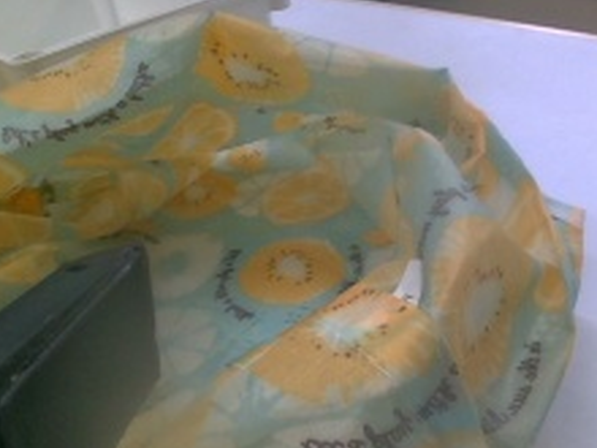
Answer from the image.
**Question:** Can you tell how far the spot at x=519, y=365 is from the camera?
**Answer:** Around 0.149 metres.

**Question:** Q: distance between the spot at x=541, y=256 and the spot at x=595, y=348?
**Answer:** Around 0.073 metres.

**Question:** Can you tell how far the spot at x=459, y=332 is from the camera?
**Answer:** Around 0.124 metres.

**Question:** What's the distance to the spot at x=427, y=392 from the camera position?
**Answer:** Around 0.114 metres.

